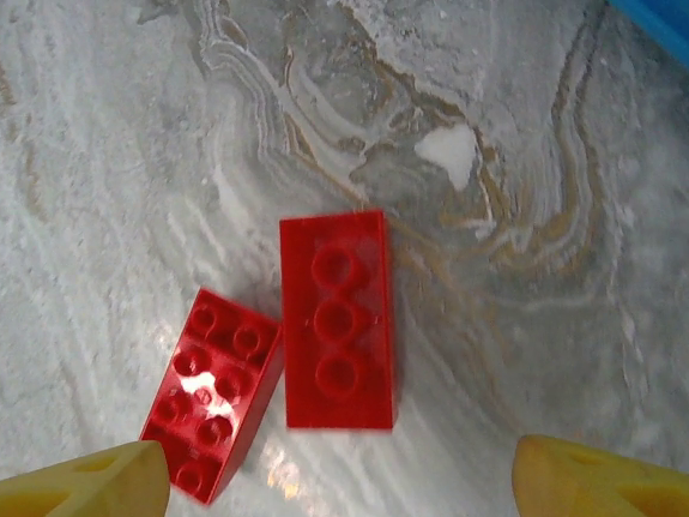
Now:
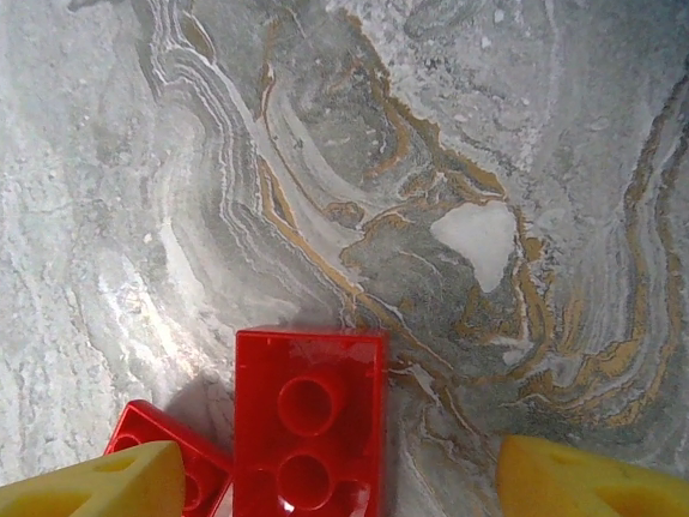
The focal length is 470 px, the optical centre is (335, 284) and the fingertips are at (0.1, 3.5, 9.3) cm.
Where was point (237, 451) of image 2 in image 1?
[285, 308]
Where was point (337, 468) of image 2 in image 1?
[358, 312]
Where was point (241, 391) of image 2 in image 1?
[285, 265]
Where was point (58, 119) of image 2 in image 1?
[132, 102]
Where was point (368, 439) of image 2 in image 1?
[378, 289]
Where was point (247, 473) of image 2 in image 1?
[293, 322]
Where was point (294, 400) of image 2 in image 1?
[323, 265]
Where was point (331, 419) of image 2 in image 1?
[352, 275]
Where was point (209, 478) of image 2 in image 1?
[265, 334]
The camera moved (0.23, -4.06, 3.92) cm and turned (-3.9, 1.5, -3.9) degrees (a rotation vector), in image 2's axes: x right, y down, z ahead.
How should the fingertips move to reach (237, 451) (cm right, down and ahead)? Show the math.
Same point in image 1: (285, 308)
Lens distortion: small
Corrected for the turn = (285, 308) rotated by (3.9, -1.5, 3.9) degrees = (272, 272)
Parallax in y = 272 - 451 = -179 px
Pixels from centre = 272 - 284 = -12 px
Depth = (focal length · move down - pixels from centre · move ahead) / parallax = (470 · (-4.06) - (-12) · 3.92) / (-179) = (-1908.2 - (-47.04)) / (-179) = -1861.16 / (-179) = 10.4 cm
Right of the camera = (x - centre x) · depth / focal length = (237 - 335) · 10.4 / 470 = -2.2 cm
Down from the camera = (y - centre y) · depth / focal length = (451 - 284) · 10.4 / 470 = 3.7 cm
From the fingertips = (right, down, depth) - fingertips = (-2.2, 3.7, 10.4) - (0.1, 3.5, 9.3) = (-2.3, 0.2, 1.1) cm
Between the fingers? maybe
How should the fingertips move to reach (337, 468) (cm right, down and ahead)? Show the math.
Same point in image 1: (358, 312)
Lens distortion: small
Corrected for the turn = (358, 312) rotated by (3.9, -1.5, 3.9) degrees = (345, 281)
Parallax in y = 281 - 468 = -187 px
Pixels from centre = 281 - 284 = -3 px
Depth = (focal length · move down - pixels from centre · move ahead) / parallax = (470 · (-4.06) - (-3) · 3.92) / (-187) = (-1908.2 - (-11.76)) / (-187) = -1896.44 / (-187) = 10.1 cm
Right of the camera = (x - centre x) · depth / focal length = (337 - 335) · 10.1 / 470 = 0.0 cm
Down from the camera = (y - centre y) · depth / focal length = (468 - 284) · 10.1 / 470 = 4.0 cm
From the fingertips = (right, down, depth) - fingertips = (0.0, 4.0, 10.1) - (0.1, 3.5, 9.3) = (-0.1, 0.5, 0.8) cm
Between the fingers? maybe
